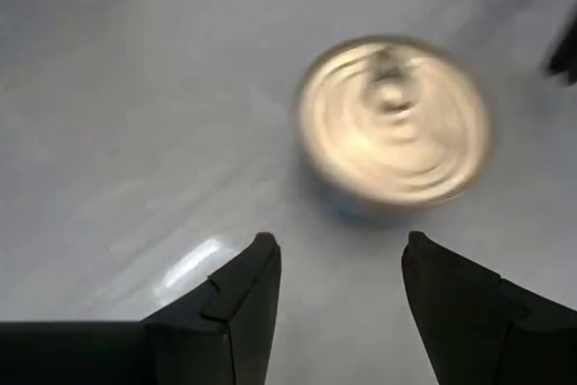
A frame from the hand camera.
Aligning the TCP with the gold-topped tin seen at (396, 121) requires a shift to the right.
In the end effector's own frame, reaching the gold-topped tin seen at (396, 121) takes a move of 2.8 cm right, 3.0 cm up and 6.0 cm forward.
